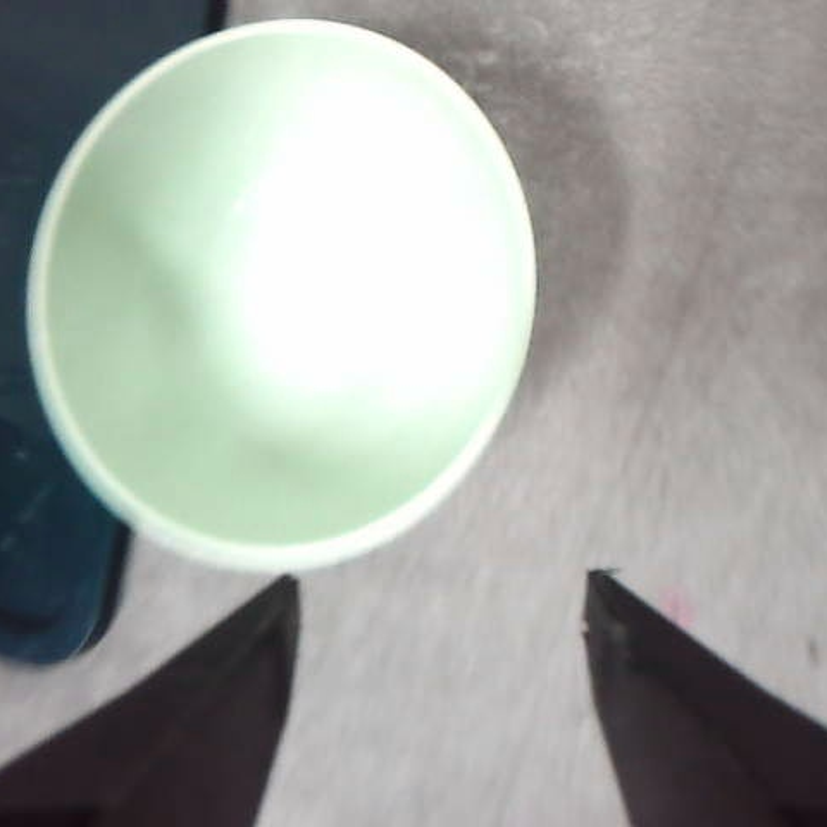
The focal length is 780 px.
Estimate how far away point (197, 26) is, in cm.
25.7
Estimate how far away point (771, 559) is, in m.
0.22
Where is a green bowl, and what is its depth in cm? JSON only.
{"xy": [283, 259], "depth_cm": 25.7}
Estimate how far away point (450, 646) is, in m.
0.24
